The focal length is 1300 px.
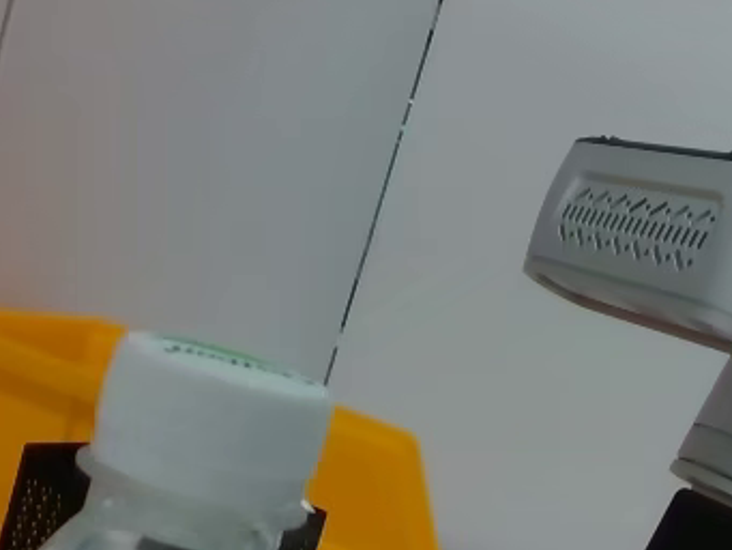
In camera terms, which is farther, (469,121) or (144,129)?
(469,121)

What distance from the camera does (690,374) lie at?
34.00 inches

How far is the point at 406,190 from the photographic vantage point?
938mm

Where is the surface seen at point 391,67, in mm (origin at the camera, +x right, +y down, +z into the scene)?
(17, -140, 901)

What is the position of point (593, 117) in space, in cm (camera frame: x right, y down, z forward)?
(15.3, -10.6, 89.4)

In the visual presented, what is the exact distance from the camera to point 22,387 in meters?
0.505

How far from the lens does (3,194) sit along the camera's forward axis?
59.6 cm

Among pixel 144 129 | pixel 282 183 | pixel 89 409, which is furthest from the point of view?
pixel 282 183

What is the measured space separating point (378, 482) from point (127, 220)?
0.672 ft

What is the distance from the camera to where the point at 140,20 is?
650mm

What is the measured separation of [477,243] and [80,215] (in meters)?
0.347

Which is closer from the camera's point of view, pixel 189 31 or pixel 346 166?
pixel 189 31

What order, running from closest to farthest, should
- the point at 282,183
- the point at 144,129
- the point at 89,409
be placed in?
the point at 89,409
the point at 144,129
the point at 282,183

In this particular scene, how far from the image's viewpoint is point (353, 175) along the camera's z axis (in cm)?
89.7

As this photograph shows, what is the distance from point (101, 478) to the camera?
0.175 metres

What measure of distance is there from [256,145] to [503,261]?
22.0 cm

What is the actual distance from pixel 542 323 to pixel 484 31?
0.207 meters

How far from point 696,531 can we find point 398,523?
218 mm

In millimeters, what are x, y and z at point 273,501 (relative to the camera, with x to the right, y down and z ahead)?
(-13, 31, 175)

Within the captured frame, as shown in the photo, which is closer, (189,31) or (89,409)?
(89,409)

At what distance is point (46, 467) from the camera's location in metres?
0.392

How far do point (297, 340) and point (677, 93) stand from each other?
300mm

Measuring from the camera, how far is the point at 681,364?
0.866 metres
